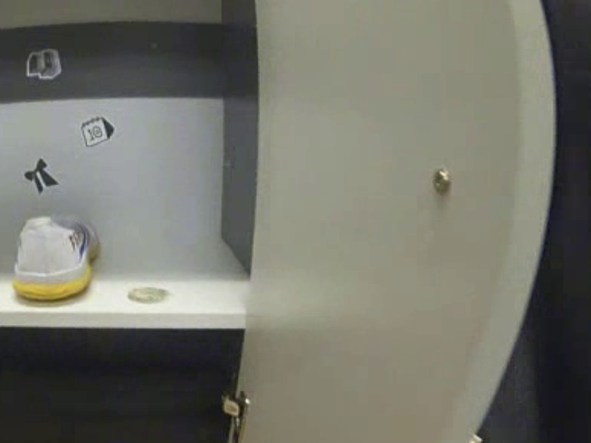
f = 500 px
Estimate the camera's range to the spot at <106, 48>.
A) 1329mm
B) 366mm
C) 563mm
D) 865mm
C
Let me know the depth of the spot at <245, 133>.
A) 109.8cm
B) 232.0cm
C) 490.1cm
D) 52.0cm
D
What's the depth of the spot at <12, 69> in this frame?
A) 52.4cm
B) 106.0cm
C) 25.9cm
A
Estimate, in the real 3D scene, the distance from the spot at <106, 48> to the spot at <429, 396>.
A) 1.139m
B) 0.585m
B
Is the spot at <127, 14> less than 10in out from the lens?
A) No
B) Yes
A
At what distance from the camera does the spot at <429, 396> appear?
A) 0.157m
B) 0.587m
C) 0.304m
A
